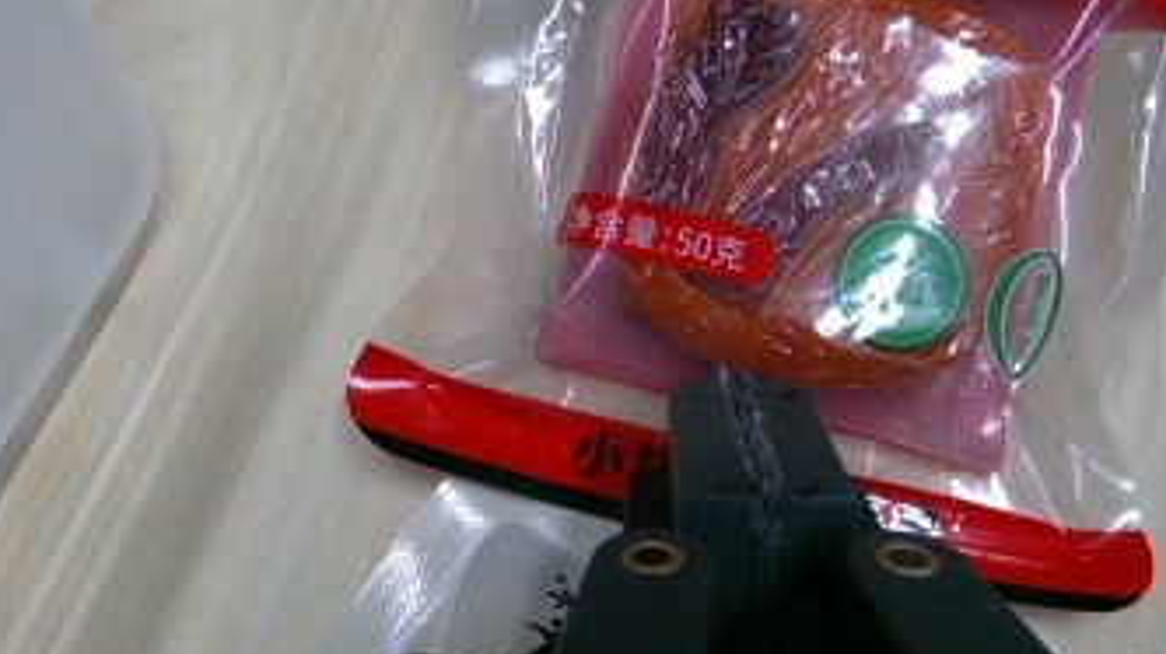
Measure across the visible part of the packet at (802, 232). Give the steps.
Actual span ~ 12.4 cm
Opposite edges: (455, 178), (1157, 289)
Apparent span = sqrt((1157 - 455)**2 + (289 - 178)**2) = 711 px
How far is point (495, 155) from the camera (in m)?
0.133
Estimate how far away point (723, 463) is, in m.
0.077
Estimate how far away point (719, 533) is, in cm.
7.1
